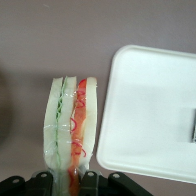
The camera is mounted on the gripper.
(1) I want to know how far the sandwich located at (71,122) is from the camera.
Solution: 13 centimeters
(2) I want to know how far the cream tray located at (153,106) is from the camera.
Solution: 33 centimeters
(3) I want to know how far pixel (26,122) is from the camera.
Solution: 34 centimeters
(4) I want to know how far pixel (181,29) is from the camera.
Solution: 30 centimeters
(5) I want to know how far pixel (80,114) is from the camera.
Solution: 13 centimeters
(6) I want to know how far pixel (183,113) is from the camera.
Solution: 34 centimeters
